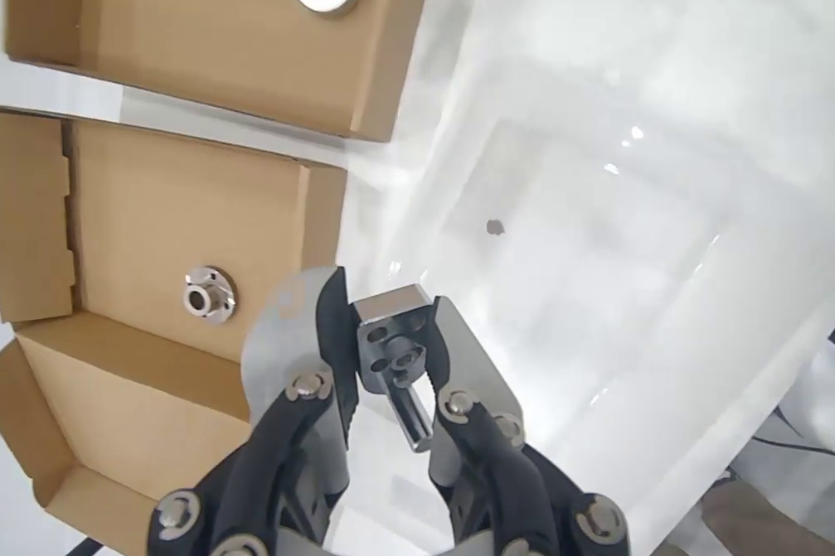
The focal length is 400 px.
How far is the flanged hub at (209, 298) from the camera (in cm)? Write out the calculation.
Physical span ≈ 5.1 cm
Edges: (209, 266), (209, 321)
Apparent span = 321 - 266 = 55 px
Depth = focal length · physical span / apparent span = 400 · 5.1 / 55 = 37.1 cm
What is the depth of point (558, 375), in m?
0.30
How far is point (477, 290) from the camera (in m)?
0.30
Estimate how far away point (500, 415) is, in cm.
9.0
